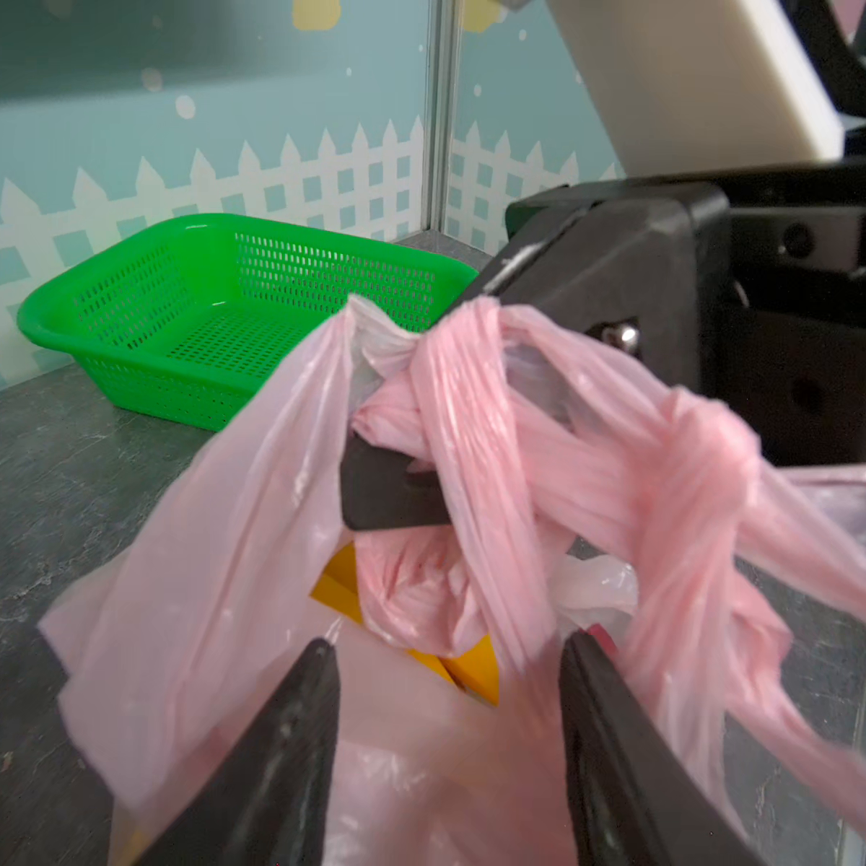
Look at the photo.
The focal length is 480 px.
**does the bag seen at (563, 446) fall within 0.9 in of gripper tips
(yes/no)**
No

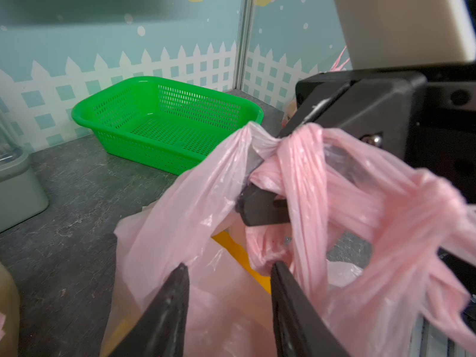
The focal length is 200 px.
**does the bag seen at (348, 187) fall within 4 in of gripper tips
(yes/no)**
Yes

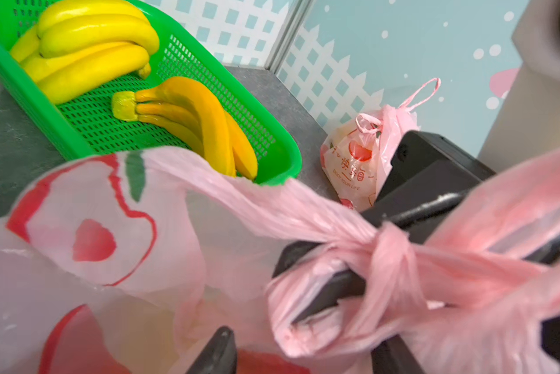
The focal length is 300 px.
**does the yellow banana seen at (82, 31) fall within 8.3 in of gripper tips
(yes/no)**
No

